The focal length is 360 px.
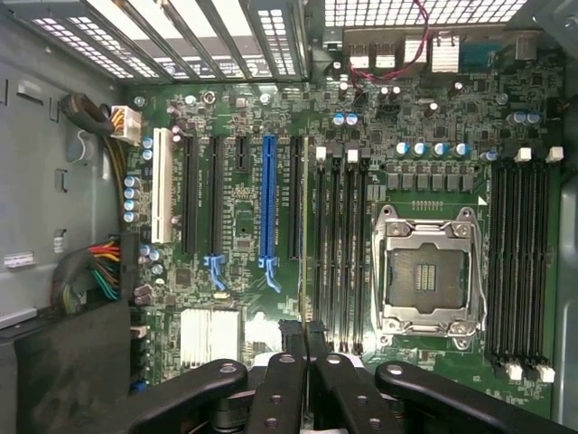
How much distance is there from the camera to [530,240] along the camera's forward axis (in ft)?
0.815

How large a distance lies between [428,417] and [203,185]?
0.737ft

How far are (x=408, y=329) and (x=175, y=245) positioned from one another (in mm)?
187

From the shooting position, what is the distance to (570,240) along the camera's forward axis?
0.244 metres

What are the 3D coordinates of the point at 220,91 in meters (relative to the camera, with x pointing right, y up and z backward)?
(-0.052, 0.100, -0.273)

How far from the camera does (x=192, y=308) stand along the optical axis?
10.95 inches

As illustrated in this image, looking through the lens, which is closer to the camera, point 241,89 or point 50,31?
point 50,31

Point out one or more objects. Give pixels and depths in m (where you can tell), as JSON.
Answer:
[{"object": "silver processor socket", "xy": [426, 277], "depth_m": 0.256}, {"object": "ram", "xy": [305, 236]}]

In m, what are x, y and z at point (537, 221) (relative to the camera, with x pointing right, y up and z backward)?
(0.176, -0.001, -0.247)

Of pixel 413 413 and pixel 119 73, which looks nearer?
pixel 413 413

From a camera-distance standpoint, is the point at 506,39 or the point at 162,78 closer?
the point at 506,39

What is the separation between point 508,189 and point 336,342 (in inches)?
6.50

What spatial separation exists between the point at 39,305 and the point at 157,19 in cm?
17.6

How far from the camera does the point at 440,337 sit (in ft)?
0.848

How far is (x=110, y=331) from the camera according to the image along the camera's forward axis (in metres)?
0.236

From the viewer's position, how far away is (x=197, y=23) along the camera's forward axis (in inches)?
7.47

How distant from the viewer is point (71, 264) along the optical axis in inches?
8.66

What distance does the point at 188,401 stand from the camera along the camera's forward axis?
0.278ft
